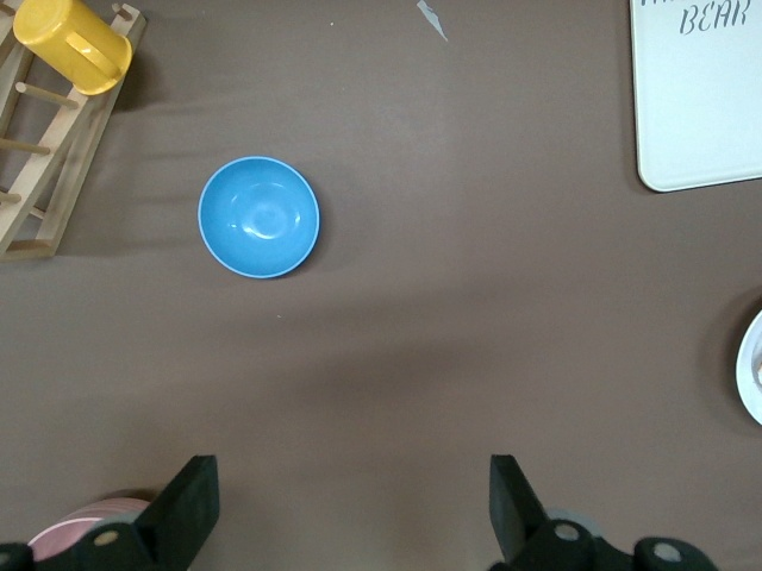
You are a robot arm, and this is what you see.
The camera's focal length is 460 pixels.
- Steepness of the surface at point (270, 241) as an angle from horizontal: 11 deg
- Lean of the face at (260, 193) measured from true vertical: 75 deg
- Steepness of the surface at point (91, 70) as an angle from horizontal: 64 deg
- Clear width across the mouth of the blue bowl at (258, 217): 12.6cm
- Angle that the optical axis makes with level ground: 81 deg
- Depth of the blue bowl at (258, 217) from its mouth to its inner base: 3.7cm
